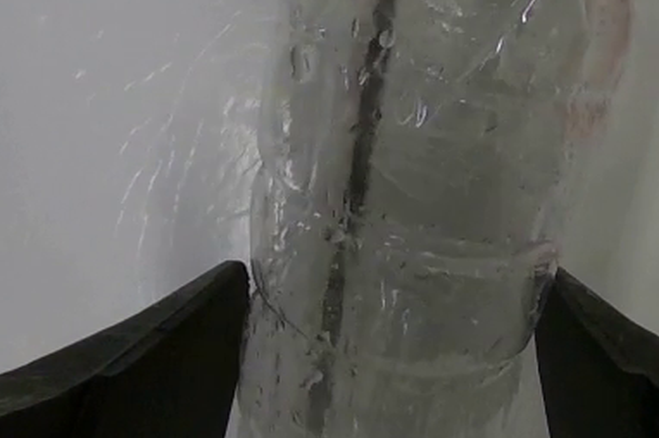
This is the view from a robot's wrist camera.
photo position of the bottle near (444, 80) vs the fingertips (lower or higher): higher
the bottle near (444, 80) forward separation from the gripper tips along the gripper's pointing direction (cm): 1.3
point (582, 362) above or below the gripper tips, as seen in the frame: below
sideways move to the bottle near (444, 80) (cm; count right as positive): 1.1
